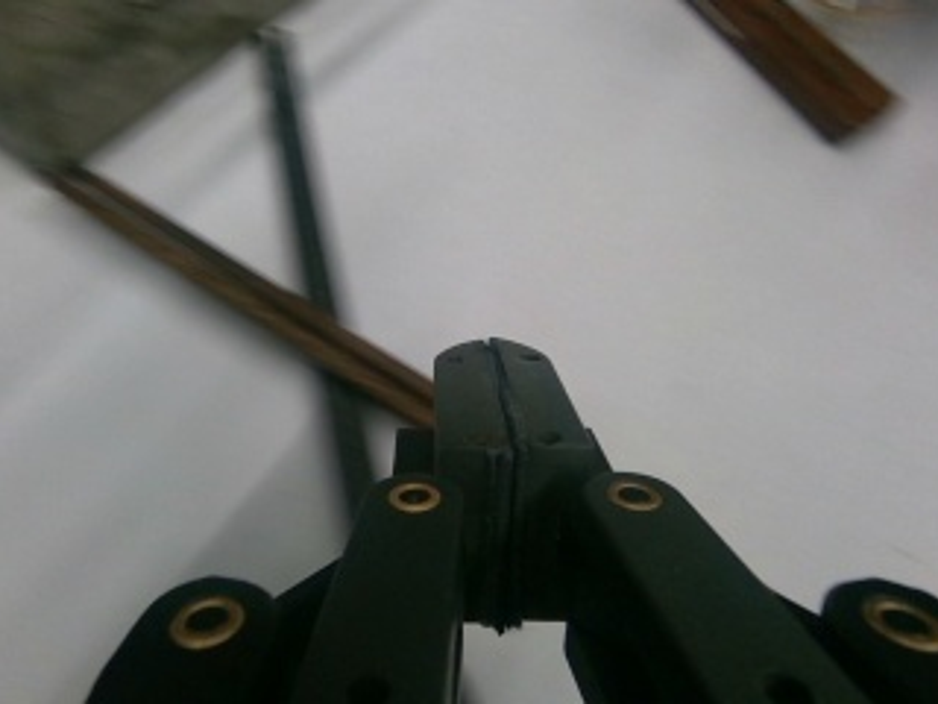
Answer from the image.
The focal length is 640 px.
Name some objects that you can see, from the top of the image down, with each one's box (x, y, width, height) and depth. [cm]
brown wooden stick: [689, 0, 205, 141]; 22.6 cm
brown wooden stick: [50, 167, 384, 261]; 15.8 cm

